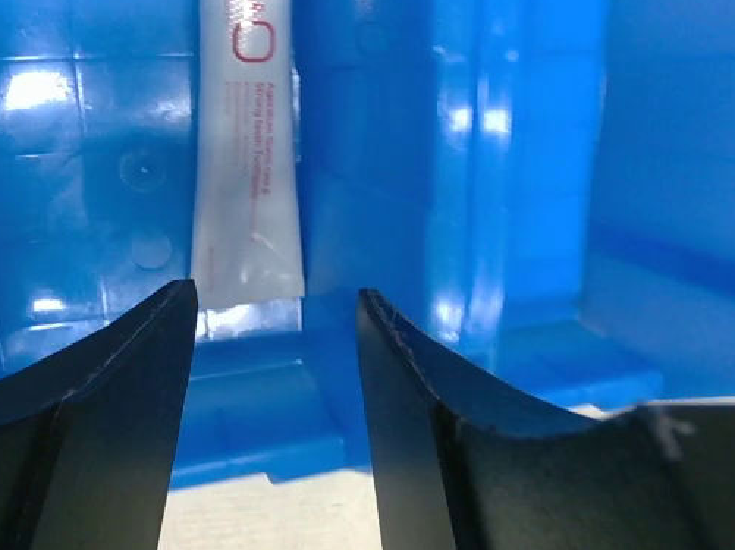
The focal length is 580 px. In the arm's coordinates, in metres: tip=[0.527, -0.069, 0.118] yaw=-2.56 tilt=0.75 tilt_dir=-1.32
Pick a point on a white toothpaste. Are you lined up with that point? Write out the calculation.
White toothpaste: at (245, 233)
Spot straight below the gripper: (223, 239)
Offset right in the picture ≈ 0.009 m
Offset up in the picture ≈ 0.001 m
Picture right, in the arm's axes = (cos(yaw), sin(yaw)) = (cos(-2.56), sin(-2.56)) = (-0.836, -0.549)
Picture up, in the arm's axes = (-sin(yaw), cos(yaw)) = (0.549, -0.836)
Move = offset right × picture right + offset up × picture up = 0.009 × (-0.836, -0.549) + 0.001 × (0.549, -0.836) = (-0.007, -0.006) m
New position = tip + move = (0.527, -0.069) + (-0.007, -0.006) = (0.520, -0.075) m
Distance to move = √((-0.007)² + (-0.006)²) = 0.009 m
Lined up (within 0.02 m)? 0.009 < 0.02, so yes
